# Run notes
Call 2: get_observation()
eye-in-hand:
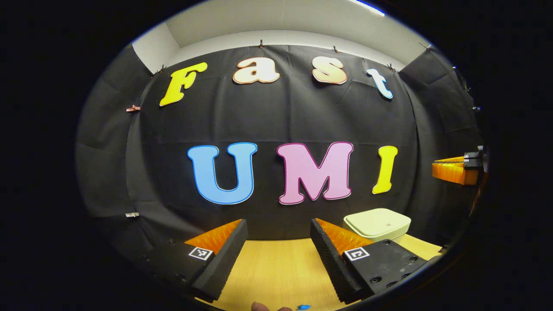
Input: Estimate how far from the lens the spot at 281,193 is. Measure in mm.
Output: Approximately 576 mm
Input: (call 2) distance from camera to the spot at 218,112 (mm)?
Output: Approximately 561 mm
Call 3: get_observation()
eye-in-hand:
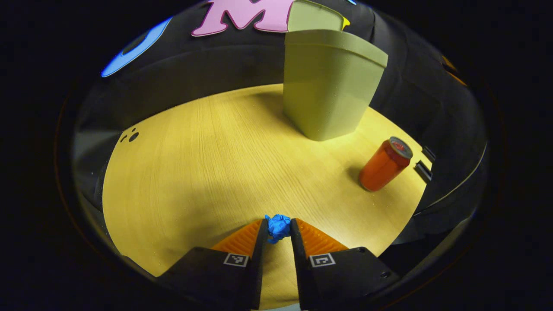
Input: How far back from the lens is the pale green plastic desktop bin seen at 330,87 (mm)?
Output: Approximately 189 mm
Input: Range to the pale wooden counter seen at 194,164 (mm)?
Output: Approximately 237 mm
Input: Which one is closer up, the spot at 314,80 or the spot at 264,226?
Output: The spot at 264,226
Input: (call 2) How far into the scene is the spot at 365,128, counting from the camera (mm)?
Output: Approximately 562 mm
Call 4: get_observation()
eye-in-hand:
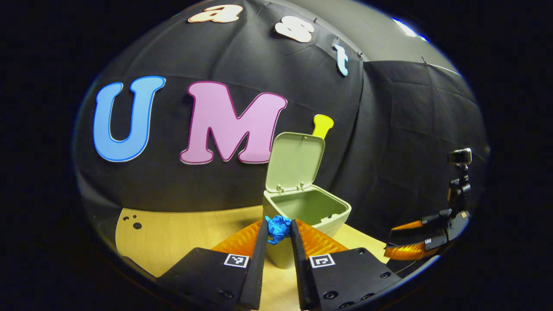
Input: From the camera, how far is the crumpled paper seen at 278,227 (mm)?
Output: Approximately 133 mm
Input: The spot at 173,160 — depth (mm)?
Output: Approximately 346 mm
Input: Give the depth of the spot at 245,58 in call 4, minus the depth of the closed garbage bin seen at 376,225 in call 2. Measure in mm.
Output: 45 mm
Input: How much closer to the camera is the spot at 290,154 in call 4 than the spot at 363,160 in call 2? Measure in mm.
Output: 197 mm
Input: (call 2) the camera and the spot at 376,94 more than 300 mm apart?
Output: Yes
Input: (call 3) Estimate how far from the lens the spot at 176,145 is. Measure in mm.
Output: Approximately 269 mm
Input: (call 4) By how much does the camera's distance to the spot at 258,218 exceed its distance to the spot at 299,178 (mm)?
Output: Approximately 184 mm
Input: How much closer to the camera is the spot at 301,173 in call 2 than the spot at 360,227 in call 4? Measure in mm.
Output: 152 mm
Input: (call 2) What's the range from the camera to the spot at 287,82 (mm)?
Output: Approximately 574 mm
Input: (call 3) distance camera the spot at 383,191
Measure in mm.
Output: Approximately 215 mm
